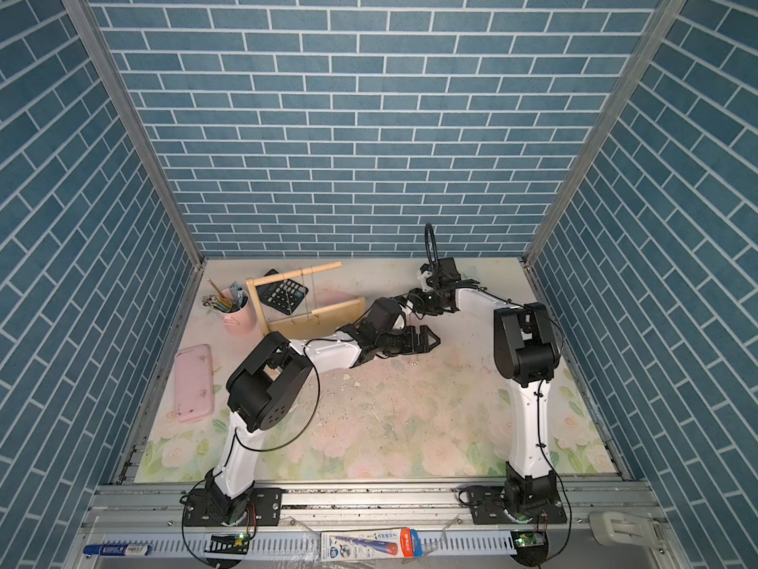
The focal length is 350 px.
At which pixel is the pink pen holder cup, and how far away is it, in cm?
(242, 321), 98.1 cm
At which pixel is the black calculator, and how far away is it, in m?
(284, 297), 1.096 m
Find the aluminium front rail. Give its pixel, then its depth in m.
(157, 526), 0.741 m
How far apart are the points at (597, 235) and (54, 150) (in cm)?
126.2
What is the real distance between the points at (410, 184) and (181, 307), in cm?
83.8
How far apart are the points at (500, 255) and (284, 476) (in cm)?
101.4
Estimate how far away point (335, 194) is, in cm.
106.6
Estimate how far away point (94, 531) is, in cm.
72.8
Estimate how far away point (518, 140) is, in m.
0.942
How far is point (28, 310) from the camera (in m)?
0.607
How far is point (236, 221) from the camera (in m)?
1.144
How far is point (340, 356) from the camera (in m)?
0.656
